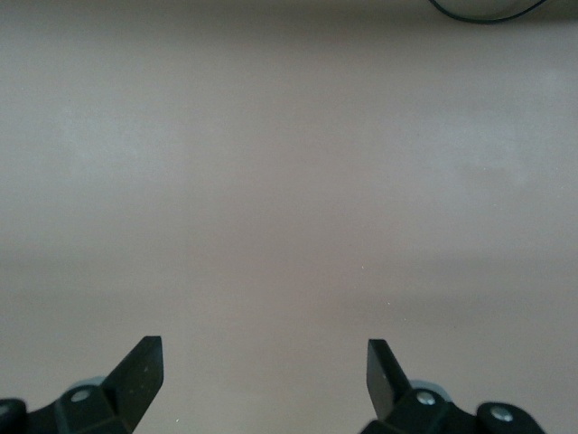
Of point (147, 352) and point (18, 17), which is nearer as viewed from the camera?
point (147, 352)

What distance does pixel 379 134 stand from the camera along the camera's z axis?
57.9cm

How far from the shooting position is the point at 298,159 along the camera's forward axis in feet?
1.904

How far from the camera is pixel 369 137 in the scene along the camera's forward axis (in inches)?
22.82

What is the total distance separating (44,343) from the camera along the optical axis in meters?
0.600

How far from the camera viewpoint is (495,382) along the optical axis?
2.042 feet

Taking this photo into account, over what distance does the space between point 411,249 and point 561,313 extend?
0.298 metres

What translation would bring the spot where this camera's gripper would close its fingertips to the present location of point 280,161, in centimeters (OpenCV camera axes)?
(-0.7, -15.4, 41.6)

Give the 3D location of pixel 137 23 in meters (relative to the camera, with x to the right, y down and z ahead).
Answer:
(-0.246, -0.312, 0.555)

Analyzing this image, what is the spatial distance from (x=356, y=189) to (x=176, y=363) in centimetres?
43.4

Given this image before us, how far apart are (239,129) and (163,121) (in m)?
0.126

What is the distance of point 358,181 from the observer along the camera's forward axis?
1.921 ft

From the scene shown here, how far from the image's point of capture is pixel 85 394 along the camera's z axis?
0.343ft

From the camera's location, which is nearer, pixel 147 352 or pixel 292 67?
pixel 147 352

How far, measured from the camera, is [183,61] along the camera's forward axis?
562 mm

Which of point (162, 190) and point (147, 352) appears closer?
point (147, 352)

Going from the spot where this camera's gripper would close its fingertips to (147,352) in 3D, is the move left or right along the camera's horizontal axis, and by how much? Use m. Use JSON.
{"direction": "left", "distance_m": 0.045}

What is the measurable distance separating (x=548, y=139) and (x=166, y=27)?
0.660m

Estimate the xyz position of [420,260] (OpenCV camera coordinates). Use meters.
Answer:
(0.222, 0.073, 0.600)

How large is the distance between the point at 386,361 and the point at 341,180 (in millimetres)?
476

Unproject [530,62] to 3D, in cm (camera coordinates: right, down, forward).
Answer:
(39.6, -25.8, 57.3)

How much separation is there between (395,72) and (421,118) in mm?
87

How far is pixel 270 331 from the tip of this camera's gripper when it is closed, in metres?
0.464

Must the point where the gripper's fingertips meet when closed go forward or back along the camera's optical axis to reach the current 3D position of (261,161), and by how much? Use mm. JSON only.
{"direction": "forward", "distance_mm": 415}

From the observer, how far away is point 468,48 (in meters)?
0.569
